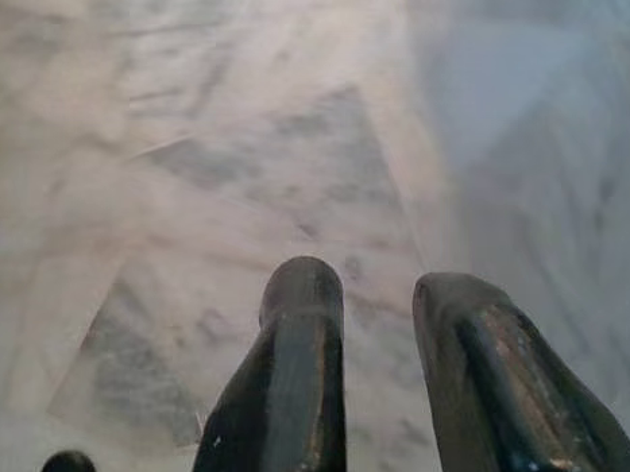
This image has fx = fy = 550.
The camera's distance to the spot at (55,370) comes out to 634 mm.
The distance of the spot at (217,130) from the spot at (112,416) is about 363 mm.
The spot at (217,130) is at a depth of 672 mm.
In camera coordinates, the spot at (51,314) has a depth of 643 mm.
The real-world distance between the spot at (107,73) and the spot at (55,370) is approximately 388 mm.
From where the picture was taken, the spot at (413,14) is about 696 mm away.
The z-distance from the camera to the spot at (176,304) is 638 mm.
